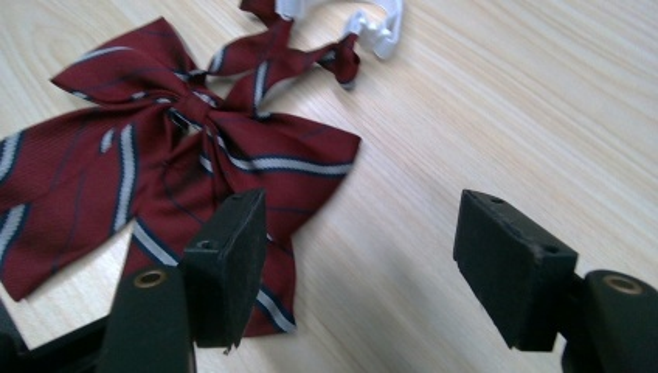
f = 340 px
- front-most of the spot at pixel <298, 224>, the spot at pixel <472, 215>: The spot at pixel <472, 215>
